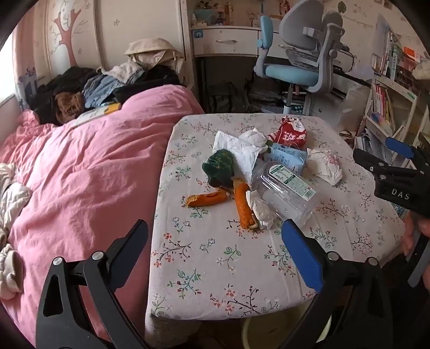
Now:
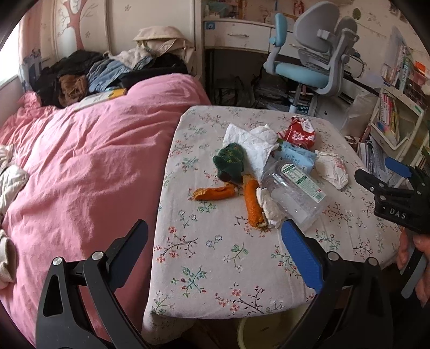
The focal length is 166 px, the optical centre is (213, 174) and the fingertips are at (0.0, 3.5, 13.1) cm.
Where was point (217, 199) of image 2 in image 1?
[209, 205]
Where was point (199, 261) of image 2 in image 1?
[193, 264]
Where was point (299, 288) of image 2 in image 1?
[294, 287]
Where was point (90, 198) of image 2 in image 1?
[90, 210]
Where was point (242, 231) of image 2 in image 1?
[234, 233]
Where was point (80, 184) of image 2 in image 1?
[81, 197]
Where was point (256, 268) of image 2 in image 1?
[249, 268]
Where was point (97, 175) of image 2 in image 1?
[96, 189]
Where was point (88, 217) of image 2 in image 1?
[89, 228]
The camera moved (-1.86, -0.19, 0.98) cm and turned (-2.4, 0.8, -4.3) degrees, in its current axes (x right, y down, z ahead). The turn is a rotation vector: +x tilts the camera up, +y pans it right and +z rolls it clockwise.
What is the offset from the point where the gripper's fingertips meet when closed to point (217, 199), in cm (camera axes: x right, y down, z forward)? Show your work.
Same point in image 1: (209, 205)
Lens distortion: small
Without the rotation = (209, 205) rotated by (2.4, -0.8, 4.3) degrees = (205, 197)
Parallax in x = 205 − 217 = -12 px
Pixels from centre = 205 − 213 = -8 px
Depth = (focal length × move right − pixels from centre × move ahead) ÷ parallax = (166 × (-1.86) − (-8) × 0.98) ÷ (-12) = (-308.76 − (-7.84)) ÷ (-12) = -300.92 ÷ (-12) = 25.1 cm
Right of the camera = (x − centre x) × depth ÷ focal length = (217 − 213) × 25.1 ÷ 166 = 0.6 cm
Down from the camera = (y − centre y) × depth ÷ focal length = (199 − 174) × 25.1 ÷ 166 = 3.8 cm
From the fingertips = (right, down, depth) − fingertips = (0.6, 3.8, 25.1) − (0.0, 3.5, 13.1) = (0.6, 0.3, 12.0) cm
Between the fingers? no
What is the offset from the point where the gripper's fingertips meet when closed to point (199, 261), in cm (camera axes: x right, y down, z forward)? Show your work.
Same point in image 1: (193, 264)
Lens distortion: too large to triangulate
Depth by eye ≈ 18.1 cm
Right of the camera ≈ -1.8 cm
Down from the camera ≈ 10.5 cm
From the fingertips = (right, down, depth) − fingertips = (-1.8, 10.5, 18.1) − (0.0, 3.5, 13.1) = (-1.8, 7.0, 5.0) cm
Between the fingers? no
